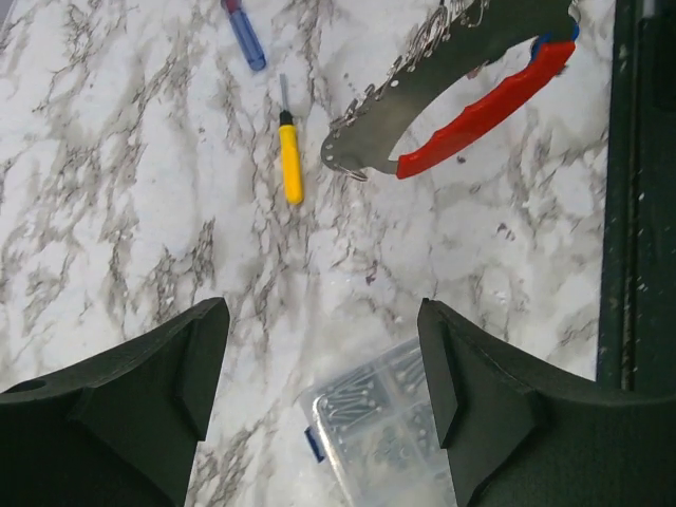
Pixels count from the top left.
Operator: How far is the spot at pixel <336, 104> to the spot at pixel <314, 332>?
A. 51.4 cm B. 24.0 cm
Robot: B
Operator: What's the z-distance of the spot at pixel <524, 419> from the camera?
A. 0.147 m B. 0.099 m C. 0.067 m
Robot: C
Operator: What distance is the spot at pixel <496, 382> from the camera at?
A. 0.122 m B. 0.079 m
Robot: B
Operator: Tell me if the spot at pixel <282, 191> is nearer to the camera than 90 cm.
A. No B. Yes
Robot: B
